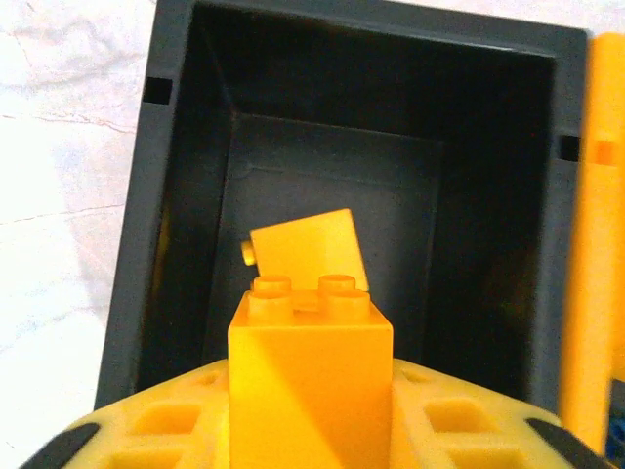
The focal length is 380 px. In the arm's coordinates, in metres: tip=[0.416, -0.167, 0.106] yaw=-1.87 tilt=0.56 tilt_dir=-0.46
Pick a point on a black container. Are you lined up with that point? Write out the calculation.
Black container: at (147, 245)
Going straight down, the gripper lands at: (310, 380)
Offset right in the picture: about -0.041 m
Offset up in the picture: about 0.033 m
Picture right, in the arm's axes = (cos(yaw), sin(yaw)) = (cos(-1.87), sin(-1.87)) = (-0.295, -0.956)
Picture up, in the arm's axes = (-sin(yaw), cos(yaw)) = (0.956, -0.295)
Move = offset right * picture right + offset up * picture up = -0.041 * (-0.295, -0.956) + 0.033 * (0.956, -0.295) = (0.044, 0.029) m
Goal = tip + move = (0.416, -0.167) + (0.044, 0.029) = (0.460, -0.138) m
Length of the move = sqrt(0.044^2 + 0.029^2) = 0.053 m
Lined up (within 0.02 m)? 0.053 >= 0.02, so no
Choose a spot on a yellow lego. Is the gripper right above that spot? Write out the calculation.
Yellow lego: at (311, 382)
Going straight down, the gripper lands at: (310, 380)
Offset right in the picture: about -0.001 m
Offset up in the picture: about 0.005 m
Picture right, in the arm's axes = (cos(yaw), sin(yaw)) = (cos(-1.87), sin(-1.87)) = (-0.295, -0.956)
Picture up, in the arm's axes = (-sin(yaw), cos(yaw)) = (0.956, -0.295)
Move = offset right * picture right + offset up * picture up = -0.001 * (-0.295, -0.956) + 0.005 * (0.956, -0.295) = (0.005, -0.001) m
Goal = tip + move = (0.416, -0.167) + (0.005, -0.001) = (0.421, -0.168) m
Length of the move = sqrt(0.005^2 + (-0.001)^2) = 0.005 m
Lined up (within 0.02 m)? 0.005 < 0.02, so yes
